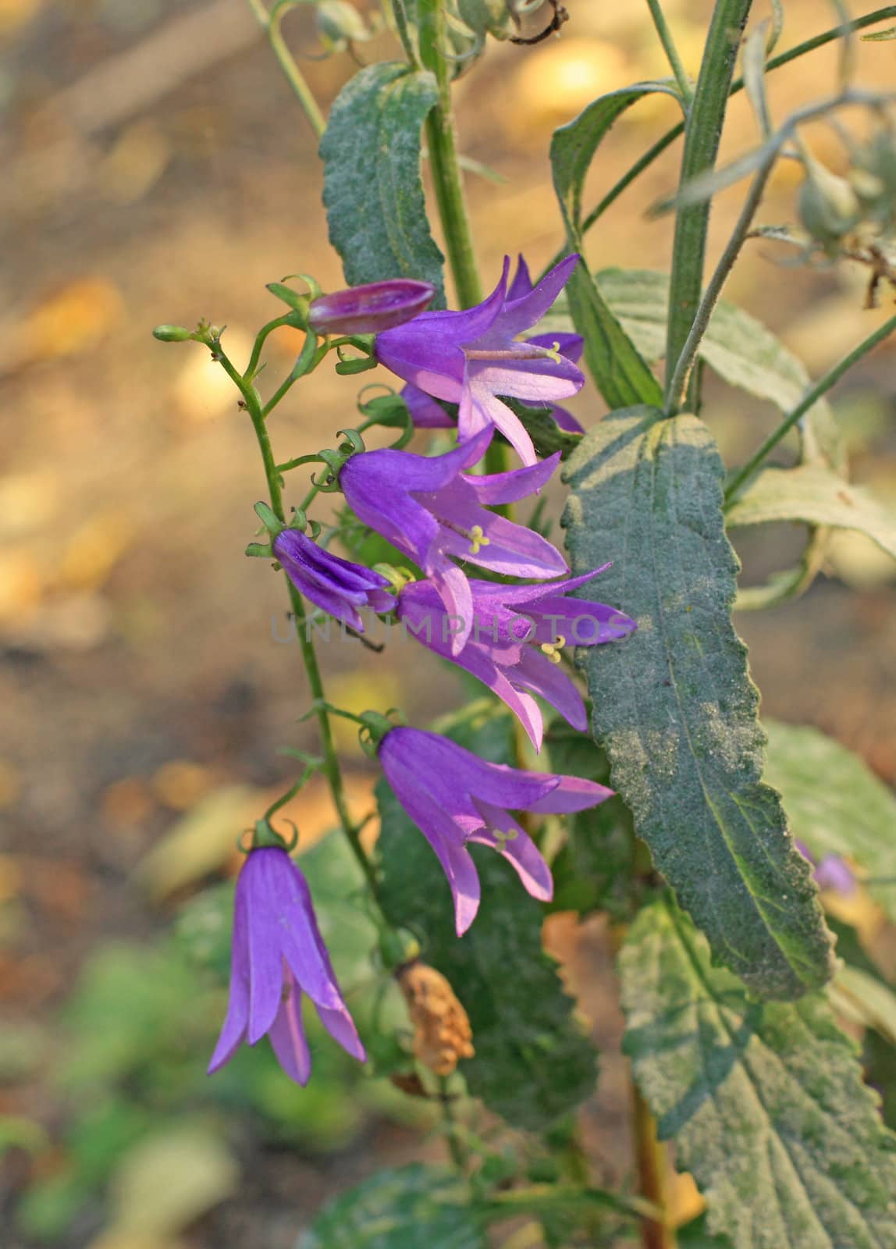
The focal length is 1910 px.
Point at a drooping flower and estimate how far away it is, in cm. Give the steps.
Position in the image: (279, 968)
Edge pixels: (266, 846), (298, 1083)
Apparent size = sqrt((298 - 266)**2 + (1083 - 846)**2) = 239 px
True size ~ 3.0 cm
Distance from the camera = focal length * true size / apparent size = 1910 * 3.0 / 239 = 24.0 cm
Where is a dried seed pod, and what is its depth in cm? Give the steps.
Position in the image: (435, 1018)
Edge pixels: (414, 961), (453, 1069)
Apparent size = sqrt((453 - 414)**2 + (1069 - 961)**2) = 115 px
True size ~ 1.6 cm
Distance from the camera = focal length * true size / apparent size = 1910 * 1.6 / 115 = 26.6 cm
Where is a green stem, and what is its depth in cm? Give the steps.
Position in the image: (302, 628)
Edge pixels: (216, 343), (373, 897)
Apparent size = sqrt((373 - 216)**2 + (897 - 343)**2) = 576 px
True size ~ 7.3 cm
Distance from the camera = focal length * true size / apparent size = 1910 * 7.3 / 576 = 24.2 cm
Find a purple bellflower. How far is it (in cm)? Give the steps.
Position in the image: (518, 640)
Edge pixels: (398, 612), (631, 632)
Apparent size = sqrt((631 - 398)**2 + (632 - 612)**2) = 234 px
True size ~ 2.8 cm
Distance from the camera = focal length * true size / apparent size = 1910 * 2.8 / 234 = 22.9 cm
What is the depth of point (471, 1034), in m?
0.27
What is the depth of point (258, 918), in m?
0.24
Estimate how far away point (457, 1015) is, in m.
0.26
